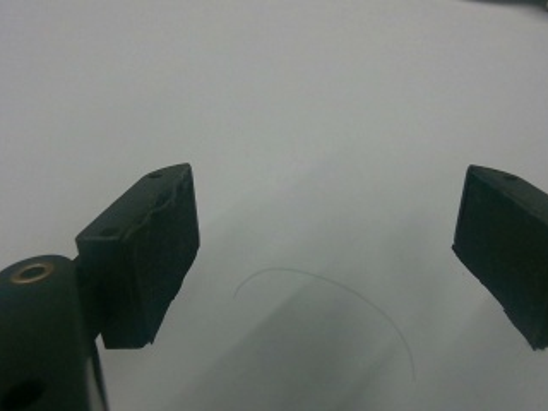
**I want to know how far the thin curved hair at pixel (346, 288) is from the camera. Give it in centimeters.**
Estimated at 12.9 centimeters.

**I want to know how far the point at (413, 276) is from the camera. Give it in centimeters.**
Estimated at 12.9 centimeters.

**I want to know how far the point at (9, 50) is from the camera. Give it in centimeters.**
Estimated at 24.3 centimeters.

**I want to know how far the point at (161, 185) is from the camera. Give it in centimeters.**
Estimated at 9.4 centimeters.

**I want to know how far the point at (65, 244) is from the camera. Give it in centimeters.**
Estimated at 15.3 centimeters.

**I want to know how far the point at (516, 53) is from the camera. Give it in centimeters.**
Estimated at 19.4 centimeters.

